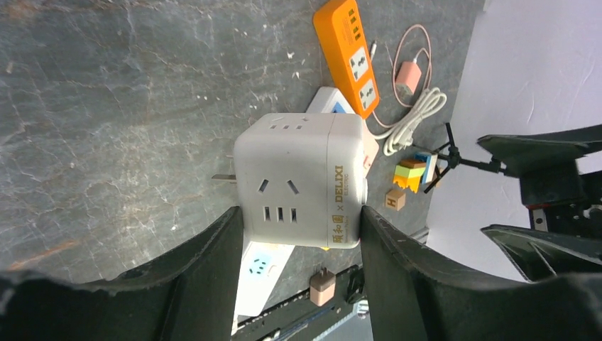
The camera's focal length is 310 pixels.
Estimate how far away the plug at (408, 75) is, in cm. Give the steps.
Actual size ≈ 5.5 cm
Opposite edges: (403, 89), (415, 59)
Size in pixels = sqrt((415 - 403)^2 + (89 - 59)^2) = 32 px
Depth = focal length * actual size / size in pixels = 310 * 5.5 / 32 = 53.3 cm
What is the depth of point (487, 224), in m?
0.806
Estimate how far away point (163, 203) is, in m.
0.291
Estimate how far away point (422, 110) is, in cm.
59.4
